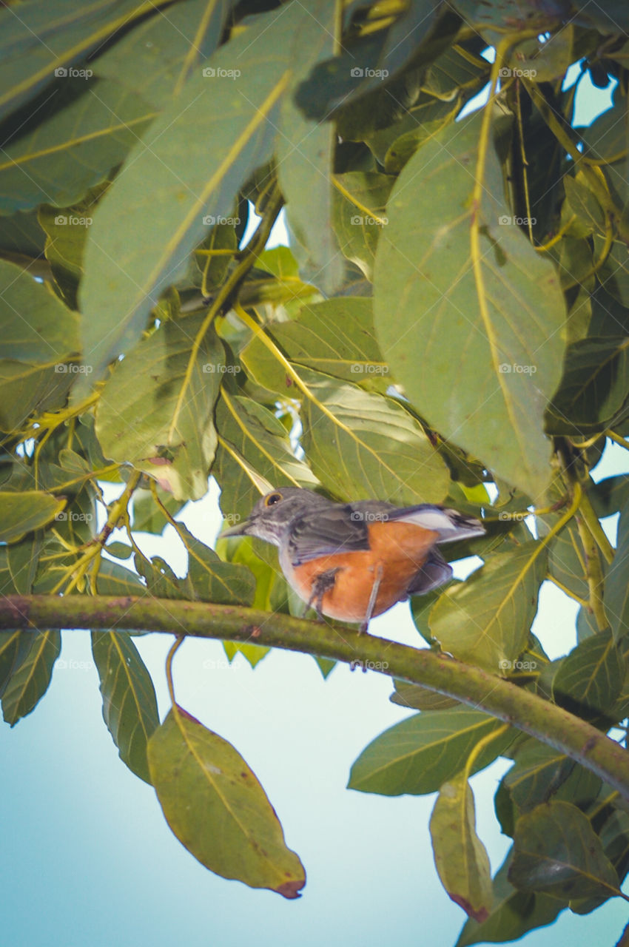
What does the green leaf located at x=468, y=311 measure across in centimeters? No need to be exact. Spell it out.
Eleven centimetres
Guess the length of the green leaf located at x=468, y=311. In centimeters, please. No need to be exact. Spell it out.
Twenty-two centimetres
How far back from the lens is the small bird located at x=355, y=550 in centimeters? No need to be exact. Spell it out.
Eighty-seven centimetres
